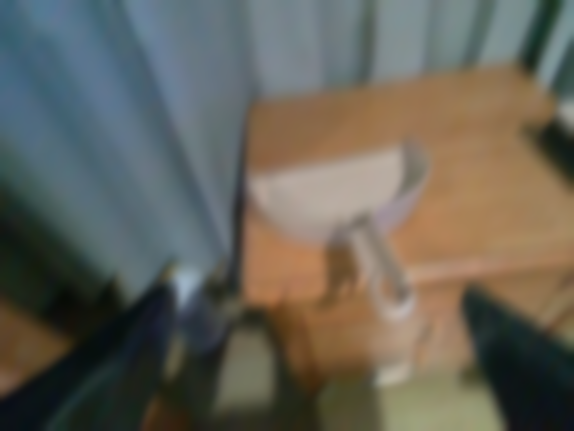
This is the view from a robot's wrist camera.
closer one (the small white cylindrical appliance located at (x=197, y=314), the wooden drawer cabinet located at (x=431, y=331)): the wooden drawer cabinet
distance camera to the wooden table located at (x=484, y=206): 41.1 cm
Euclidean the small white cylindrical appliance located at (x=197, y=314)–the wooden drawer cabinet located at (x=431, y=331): 47.8 cm
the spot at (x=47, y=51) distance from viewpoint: 49.8 cm
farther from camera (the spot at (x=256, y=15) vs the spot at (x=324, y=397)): the spot at (x=324, y=397)
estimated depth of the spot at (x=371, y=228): 35.7 cm
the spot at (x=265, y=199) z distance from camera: 47.6 cm
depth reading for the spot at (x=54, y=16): 47.9 cm
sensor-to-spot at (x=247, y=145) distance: 56.1 cm
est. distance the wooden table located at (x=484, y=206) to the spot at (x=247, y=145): 34.3 cm
